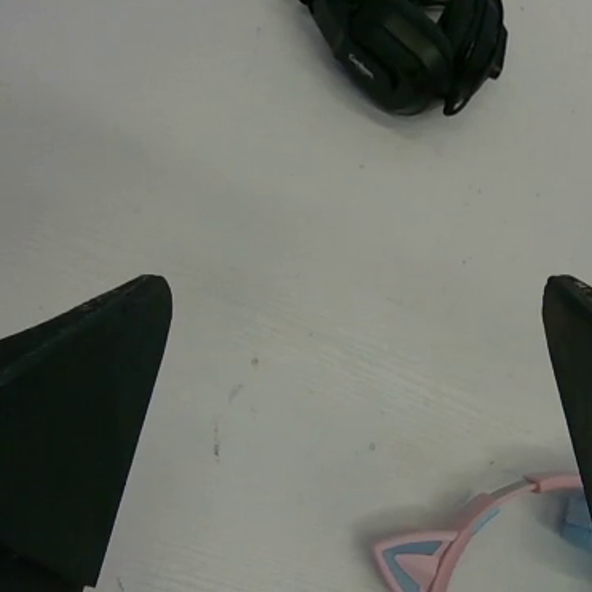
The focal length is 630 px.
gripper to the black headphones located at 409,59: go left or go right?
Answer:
right
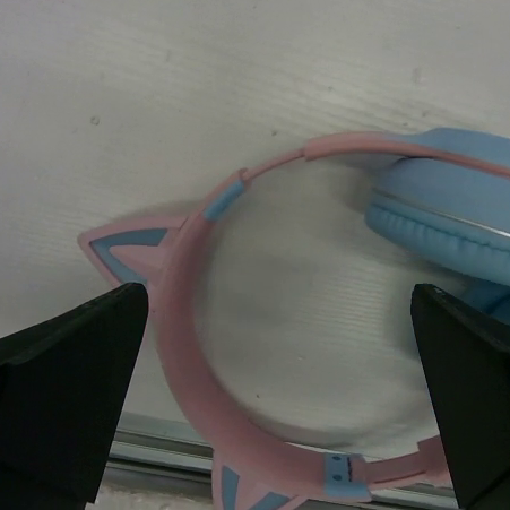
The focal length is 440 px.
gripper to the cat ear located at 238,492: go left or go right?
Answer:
left
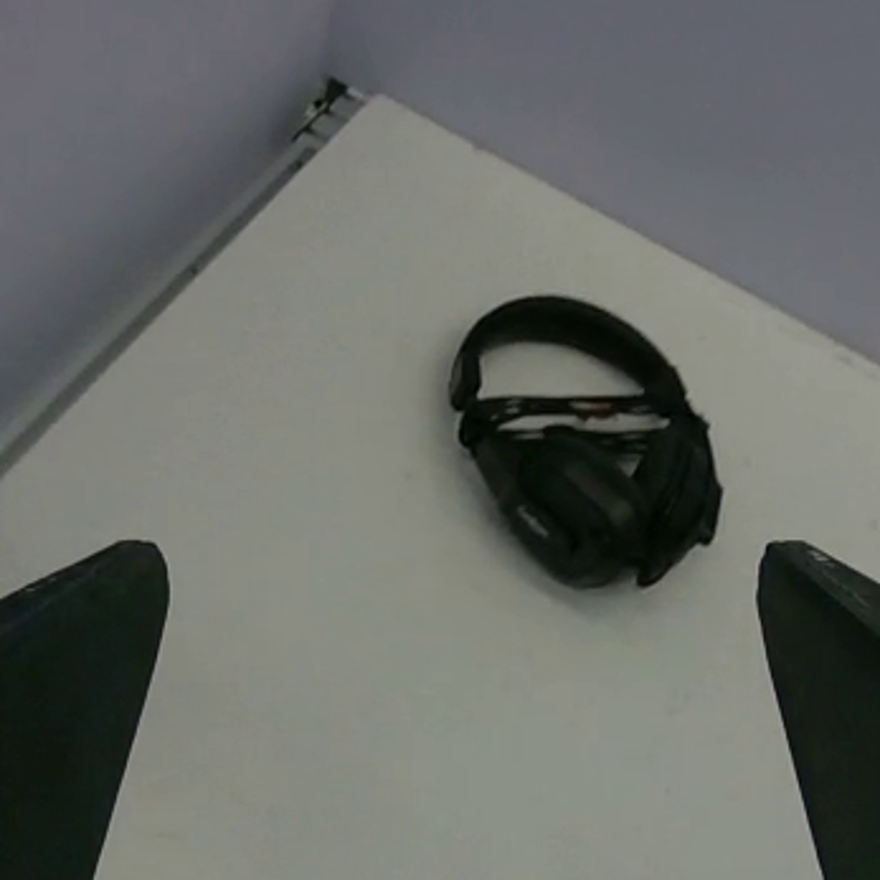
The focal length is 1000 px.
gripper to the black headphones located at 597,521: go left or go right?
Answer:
right
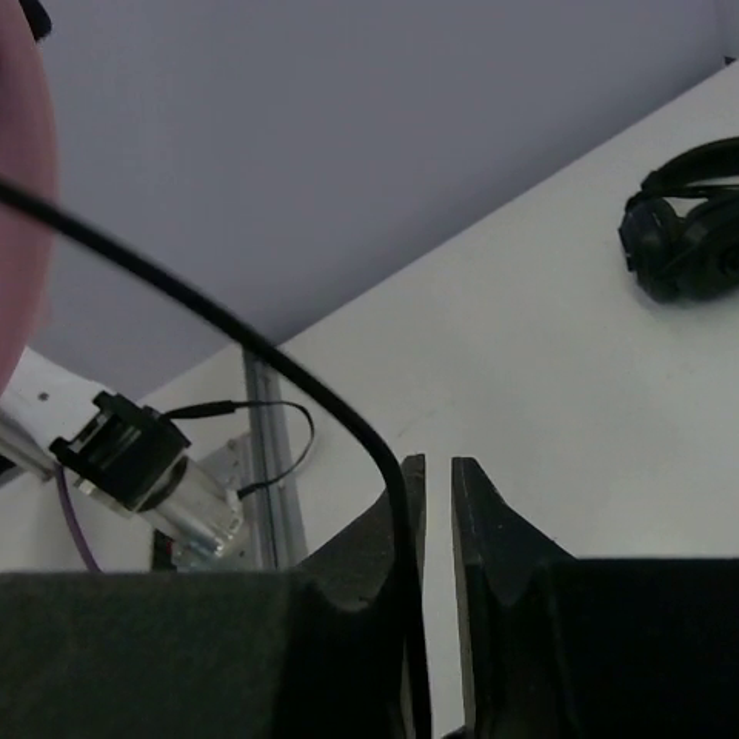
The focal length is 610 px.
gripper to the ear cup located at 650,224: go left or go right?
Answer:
right
